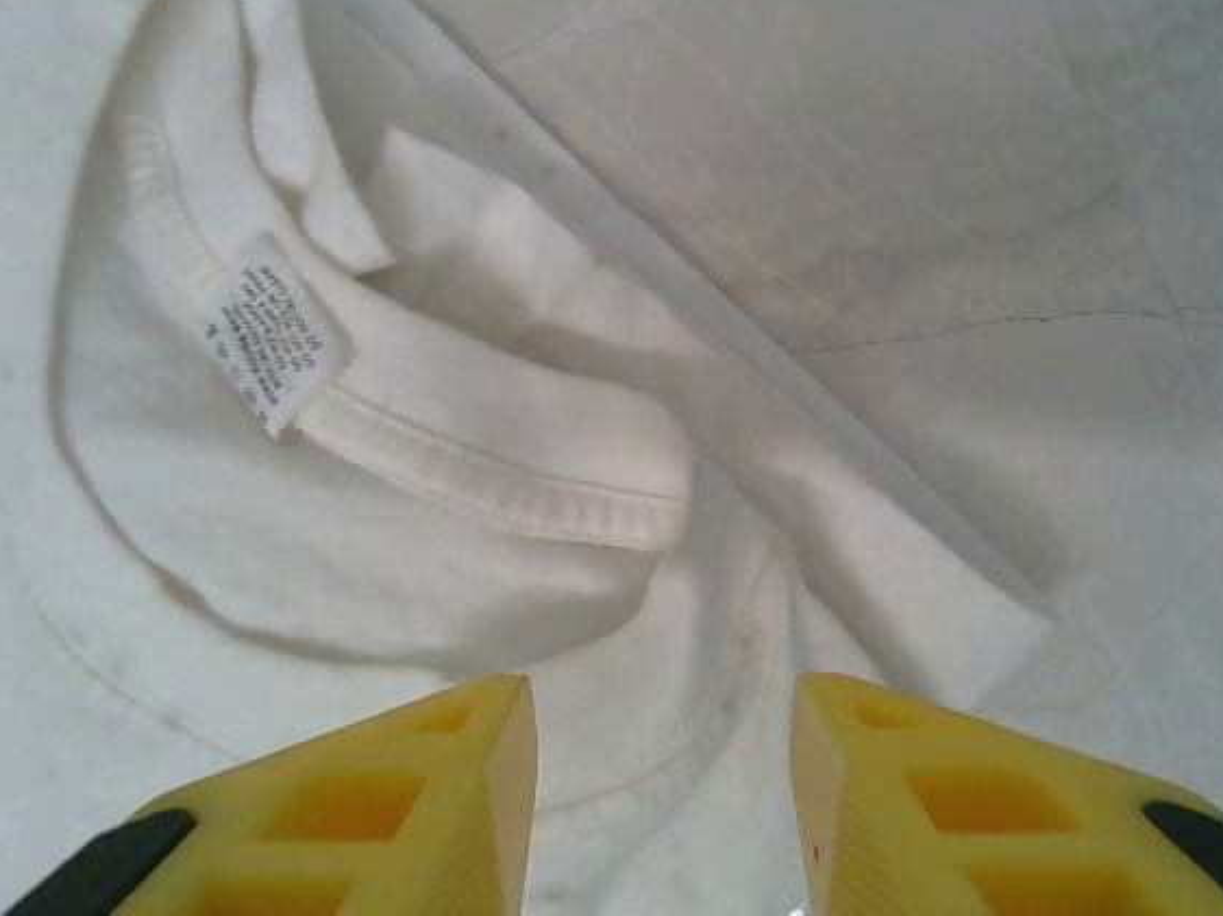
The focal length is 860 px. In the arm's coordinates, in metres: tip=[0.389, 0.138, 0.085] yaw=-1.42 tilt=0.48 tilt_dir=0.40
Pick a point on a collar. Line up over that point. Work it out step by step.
Collar: at (505, 471)
Spot straight below the gripper: (704, 592)
Offset right in the picture ≈ -0.033 m
Offset up in the picture ≈ 0.023 m
Picture right, in the arm's axes = (cos(yaw), sin(yaw)) = (cos(-1.42), sin(-1.42)) = (0.150, -0.989)
Picture up, in the arm's axes = (-sin(yaw), cos(yaw)) = (0.989, 0.150)
Move = offset right × picture right + offset up × picture up = -0.033 × (0.150, -0.989) + 0.023 × (0.989, 0.150) = (0.018, 0.036) m
Goal = tip + move = (0.389, 0.138) + (0.018, 0.036) = (0.407, 0.174) m
Distance to move = √(0.018² + 0.036²) = 0.040 m
Already lined up (within 0.02 m)? 0.040 ≥ 0.02, so no
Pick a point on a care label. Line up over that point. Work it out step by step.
Care label: at (266, 342)
Spot straight below the gripper: (704, 592)
Offset right in the picture ≈ -0.073 m
Offset up in the picture ≈ 0.045 m
Picture right, in the arm's axes = (cos(yaw), sin(yaw)) = (cos(-1.42), sin(-1.42)) = (0.150, -0.989)
Picture up, in the arm's axes = (-sin(yaw), cos(yaw)) = (0.989, 0.150)
Move = offset right × picture right + offset up × picture up = -0.073 × (0.150, -0.989) + 0.045 × (0.989, 0.150) = (0.034, 0.079) m
Goal = tip + move = (0.389, 0.138) + (0.034, 0.079) = (0.423, 0.217) m
Distance to move = √(0.034² + 0.079²) = 0.086 m
Already lined up (within 0.02 m)? 0.086 ≥ 0.02, so no
